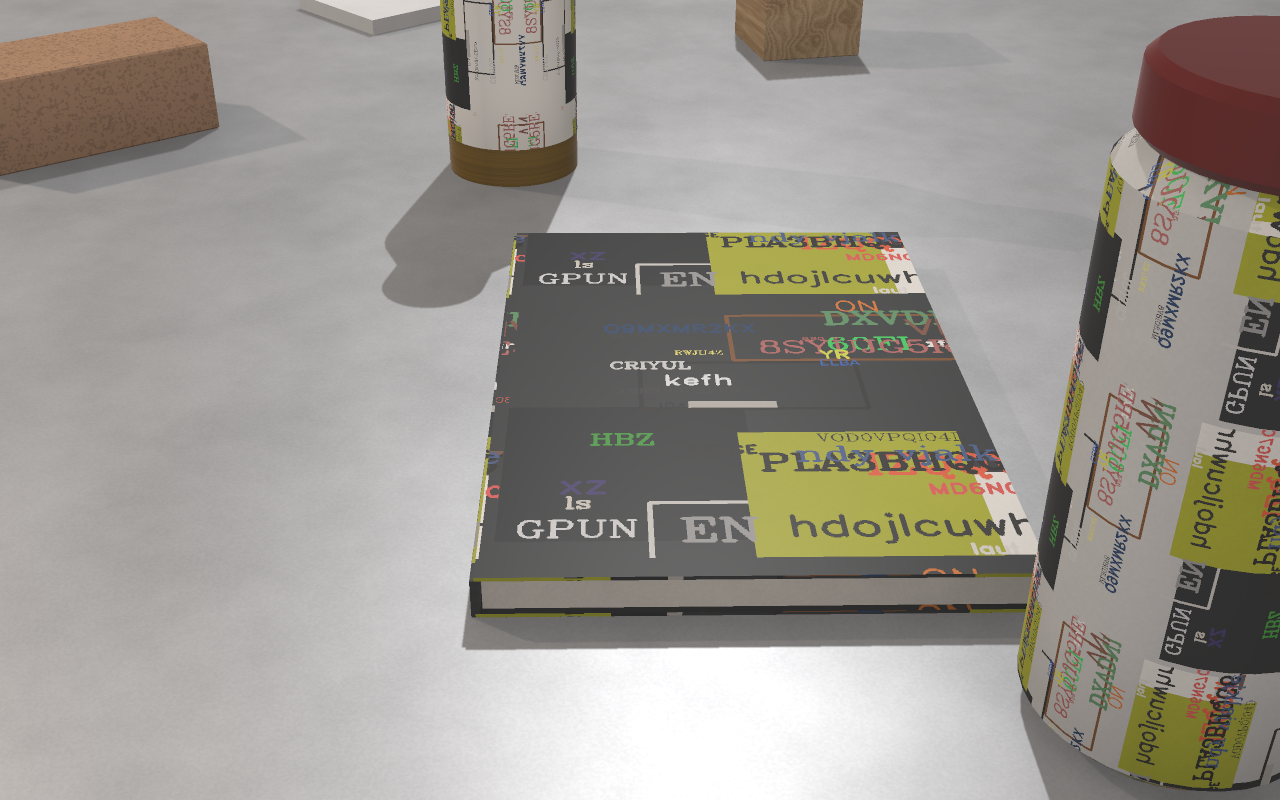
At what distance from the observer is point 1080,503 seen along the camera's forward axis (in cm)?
26.3

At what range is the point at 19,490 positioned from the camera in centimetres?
36.7

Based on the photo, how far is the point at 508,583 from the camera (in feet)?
1.056

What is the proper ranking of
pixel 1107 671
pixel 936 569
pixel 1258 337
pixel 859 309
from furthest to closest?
1. pixel 859 309
2. pixel 936 569
3. pixel 1107 671
4. pixel 1258 337

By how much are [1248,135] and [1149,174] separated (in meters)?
0.020

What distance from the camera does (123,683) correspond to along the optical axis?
0.997 feet

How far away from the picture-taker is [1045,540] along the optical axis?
280mm

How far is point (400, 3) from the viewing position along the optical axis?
2.485 feet

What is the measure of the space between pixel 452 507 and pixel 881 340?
14.0cm

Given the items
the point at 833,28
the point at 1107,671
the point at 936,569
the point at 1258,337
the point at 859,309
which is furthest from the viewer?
the point at 833,28

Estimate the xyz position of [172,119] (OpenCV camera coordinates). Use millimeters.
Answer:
(-196, -118, 593)

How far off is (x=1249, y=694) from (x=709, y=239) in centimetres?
26.3

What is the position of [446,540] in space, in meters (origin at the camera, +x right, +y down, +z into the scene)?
(-0.048, 0.035, 0.350)

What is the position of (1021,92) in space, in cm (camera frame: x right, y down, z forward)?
(17.8, -14.3, 65.8)

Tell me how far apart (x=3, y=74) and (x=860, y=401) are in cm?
37.1

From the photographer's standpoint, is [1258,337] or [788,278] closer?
[1258,337]

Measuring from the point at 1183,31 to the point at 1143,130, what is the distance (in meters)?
0.023

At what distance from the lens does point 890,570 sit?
0.322m

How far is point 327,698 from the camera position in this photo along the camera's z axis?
11.83 inches

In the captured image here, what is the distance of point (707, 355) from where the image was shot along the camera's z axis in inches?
16.14

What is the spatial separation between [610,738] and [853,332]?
0.574 ft

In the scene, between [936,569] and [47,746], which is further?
[936,569]
